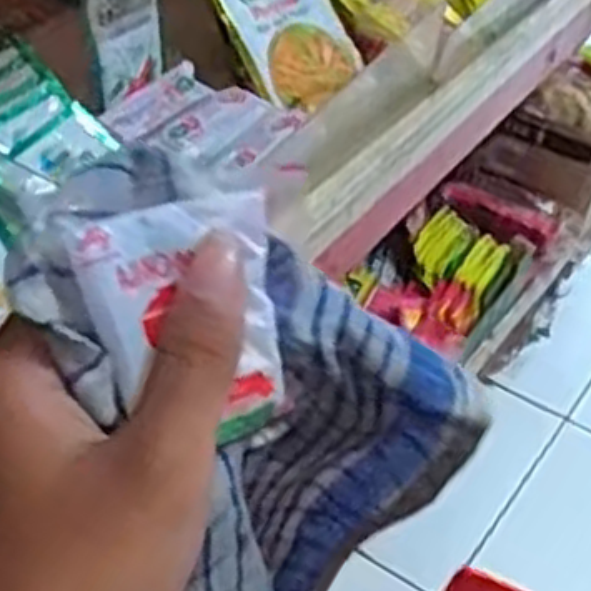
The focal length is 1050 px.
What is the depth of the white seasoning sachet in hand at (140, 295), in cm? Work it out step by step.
Endpoints: (218, 192), (218, 444)
Real size ≈ 6.6 cm
Size in pixels = 444 - 192 = 252 px
Depth = focal length * real size / size in pixels = 1050 * 6.6 / 252 = 27.5 cm
